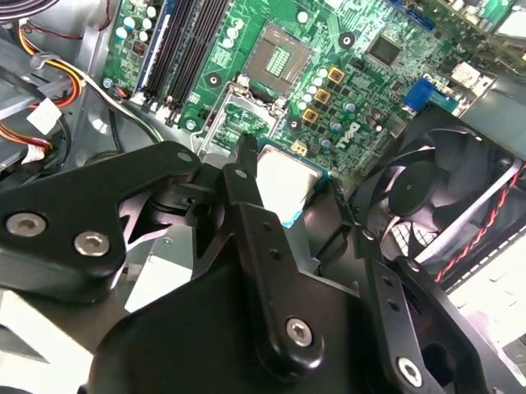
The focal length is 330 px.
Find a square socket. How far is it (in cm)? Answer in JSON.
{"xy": [283, 58], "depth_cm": 24.9}
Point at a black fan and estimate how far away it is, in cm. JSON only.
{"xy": [427, 190], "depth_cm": 18.3}
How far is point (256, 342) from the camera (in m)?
0.06
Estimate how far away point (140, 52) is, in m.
0.24
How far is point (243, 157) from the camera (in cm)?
12.8
